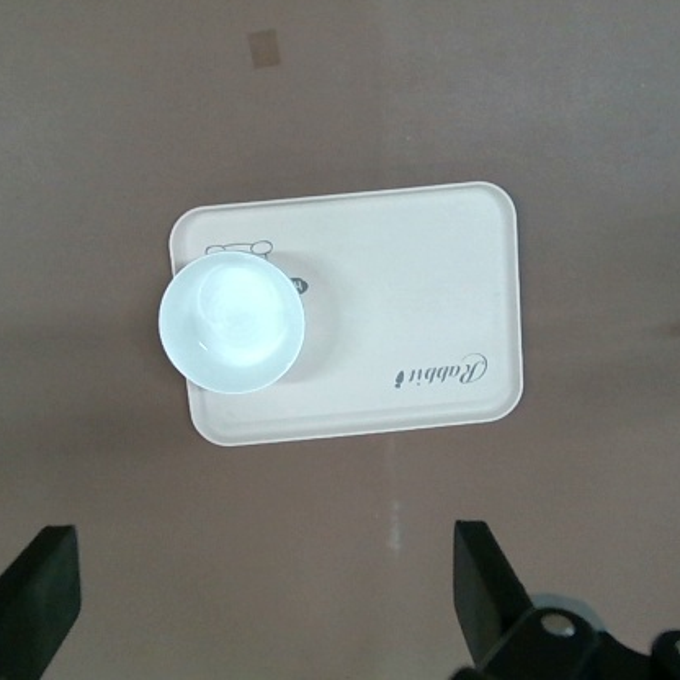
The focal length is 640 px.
estimated depth of the white bowl: 56 cm.
width across the white bowl: 12 cm.
